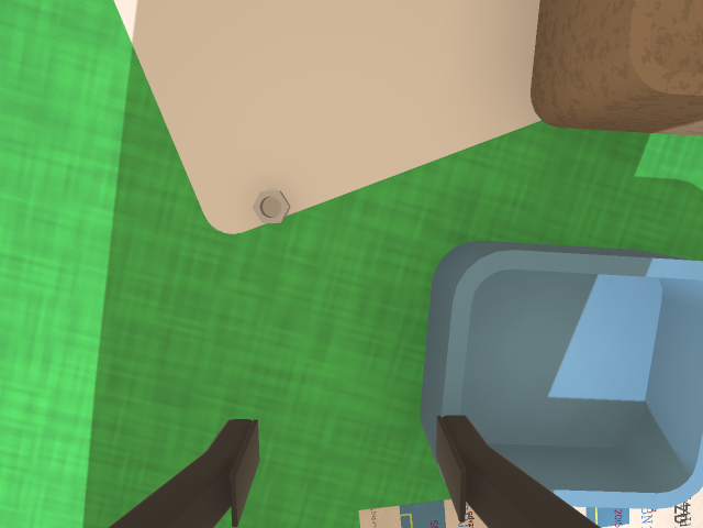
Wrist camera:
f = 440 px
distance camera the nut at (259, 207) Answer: 178 millimeters
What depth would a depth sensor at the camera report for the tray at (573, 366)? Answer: 199 millimeters
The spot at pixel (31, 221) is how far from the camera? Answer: 183 millimeters
